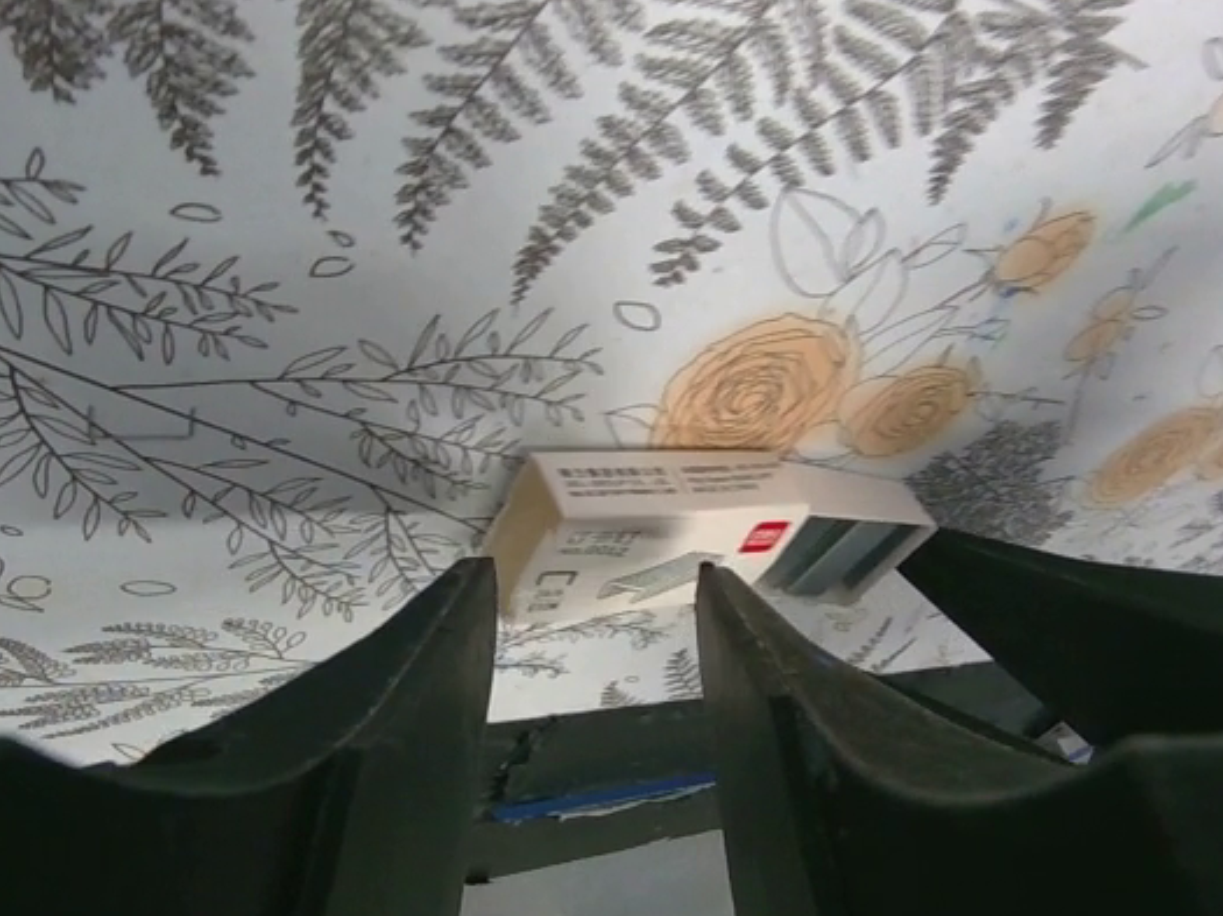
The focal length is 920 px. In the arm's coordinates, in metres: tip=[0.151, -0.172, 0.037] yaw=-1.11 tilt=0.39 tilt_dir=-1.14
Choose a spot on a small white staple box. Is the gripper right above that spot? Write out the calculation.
Small white staple box: pixel (599, 532)
Spot straight below the gripper: (580, 550)
Offset right in the picture ~ 0.004 m
Offset up in the picture ~ 0.004 m
Picture right, in the arm's axes = (cos(yaw), sin(yaw)) = (cos(-1.11), sin(-1.11)) = (0.445, -0.896)
Picture up, in the arm's axes = (-sin(yaw), cos(yaw)) = (0.896, 0.445)
Move = offset right * picture right + offset up * picture up = 0.004 * (0.445, -0.896) + 0.004 * (0.896, 0.445) = (0.005, -0.002) m
Target = tip + move = (0.151, -0.172) + (0.005, -0.002) = (0.156, -0.174) m
Length of the move = sqrt(0.005**2 + (-0.002)**2) = 0.005 m
Lined up (within 0.02 m)? 0.005 < 0.02, so yes
